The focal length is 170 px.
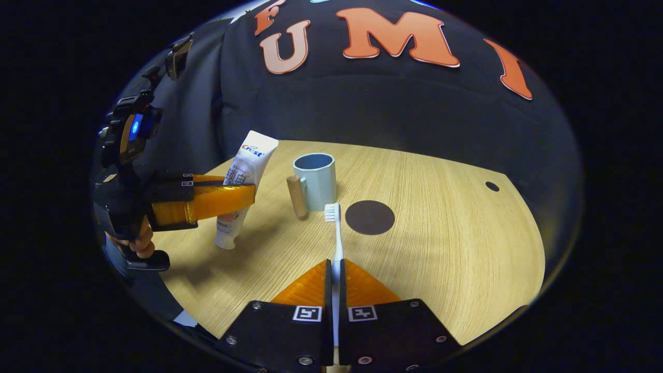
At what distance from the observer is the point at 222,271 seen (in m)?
0.19

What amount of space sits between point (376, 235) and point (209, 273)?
11.31 inches

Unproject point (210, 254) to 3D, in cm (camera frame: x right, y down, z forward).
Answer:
(-22.2, 12.8, 21.4)

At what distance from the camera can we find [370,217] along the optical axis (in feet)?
0.90

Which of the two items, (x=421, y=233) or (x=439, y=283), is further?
(x=421, y=233)

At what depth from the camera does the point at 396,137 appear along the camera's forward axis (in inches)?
19.98

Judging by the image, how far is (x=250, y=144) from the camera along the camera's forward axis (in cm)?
17.3

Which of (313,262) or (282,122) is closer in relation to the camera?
(313,262)

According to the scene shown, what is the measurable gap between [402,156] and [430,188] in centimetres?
19.3

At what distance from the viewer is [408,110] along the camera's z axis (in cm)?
41.9

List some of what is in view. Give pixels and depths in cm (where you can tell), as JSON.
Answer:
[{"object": "wood-grain desktop", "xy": [456, 233], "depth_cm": 22.0}, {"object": "toothbrush", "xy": [339, 250]}, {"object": "cup", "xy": [316, 179], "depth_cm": 26.0}, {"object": "coaster", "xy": [370, 217], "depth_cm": 27.5}]

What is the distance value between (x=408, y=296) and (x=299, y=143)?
0.66m

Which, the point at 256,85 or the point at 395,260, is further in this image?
the point at 256,85

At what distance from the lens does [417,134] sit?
0.46 metres

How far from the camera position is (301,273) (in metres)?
0.20

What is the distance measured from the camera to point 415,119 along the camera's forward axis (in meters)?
0.43

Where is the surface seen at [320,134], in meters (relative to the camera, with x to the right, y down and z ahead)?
(-0.054, -0.269, 0.657)

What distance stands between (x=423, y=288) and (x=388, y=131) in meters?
0.52
